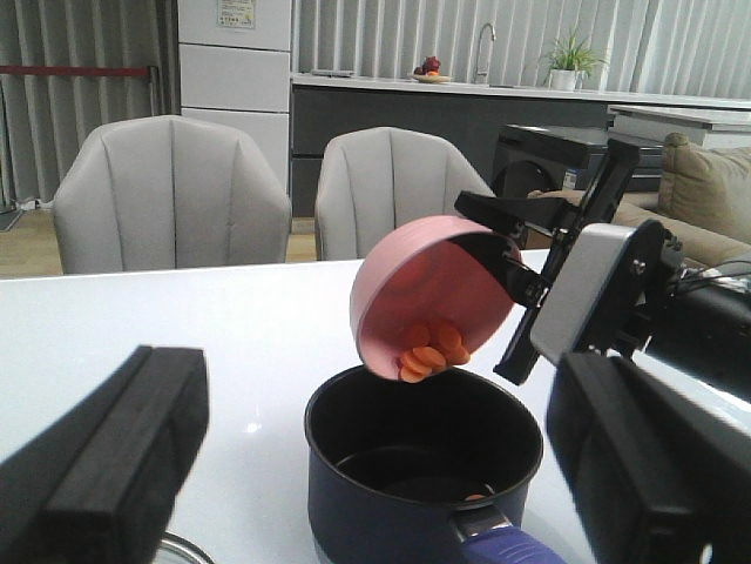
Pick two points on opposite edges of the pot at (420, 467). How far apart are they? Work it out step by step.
True span ≈ 15.6 cm
Edge pixels: (309, 465), (538, 465)
Span in pixels = 538 - 309 = 229 px
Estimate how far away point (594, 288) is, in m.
0.28
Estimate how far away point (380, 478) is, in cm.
49.5
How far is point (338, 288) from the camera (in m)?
0.89
